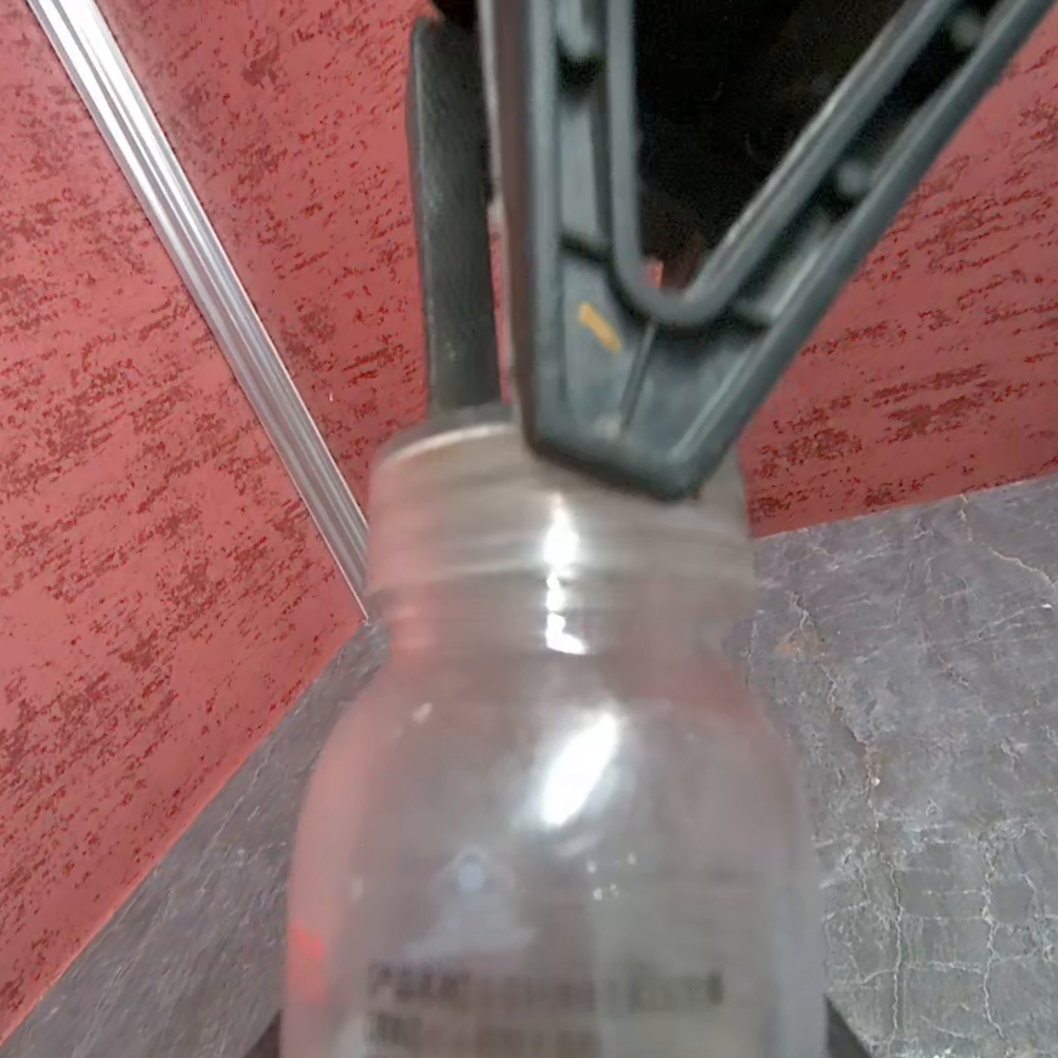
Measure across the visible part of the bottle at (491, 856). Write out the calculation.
Physical size: about 4.5 cm
Endpoints: (294, 856), (814, 856)
Apparent size = 814 - 294 = 520 px
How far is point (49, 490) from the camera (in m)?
0.603
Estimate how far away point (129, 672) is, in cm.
63.3
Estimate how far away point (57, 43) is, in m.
0.667
